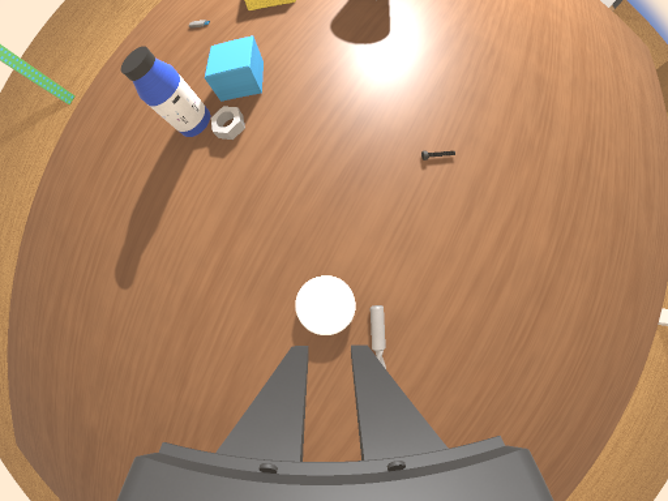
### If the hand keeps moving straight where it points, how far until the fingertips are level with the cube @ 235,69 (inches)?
I'd say 7.3 in.

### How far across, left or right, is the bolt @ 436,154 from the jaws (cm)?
Close to 10.9 cm right.

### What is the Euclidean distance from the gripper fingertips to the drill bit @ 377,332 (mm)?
Something like 131 mm.

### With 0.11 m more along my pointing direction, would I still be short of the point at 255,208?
yes

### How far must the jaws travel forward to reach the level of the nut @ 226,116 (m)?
About 0.212 m.

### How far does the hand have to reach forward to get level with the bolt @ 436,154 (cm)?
Something like 17.7 cm.

